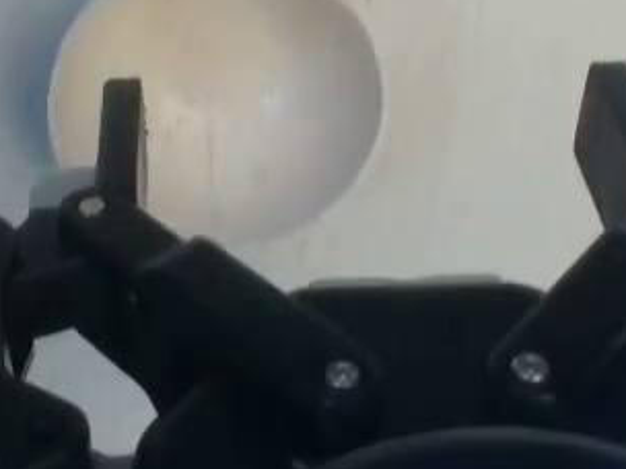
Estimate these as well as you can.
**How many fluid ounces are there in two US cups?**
16 fluid ounces

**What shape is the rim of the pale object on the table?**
Its rim is rounded, close to a circle.

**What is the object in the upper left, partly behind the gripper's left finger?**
A white bowl

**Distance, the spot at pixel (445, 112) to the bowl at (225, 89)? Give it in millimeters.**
90 mm

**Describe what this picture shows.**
A black robot gripper with its two fingers spread apart is over a pale surface, with a white bowl near its left finger.

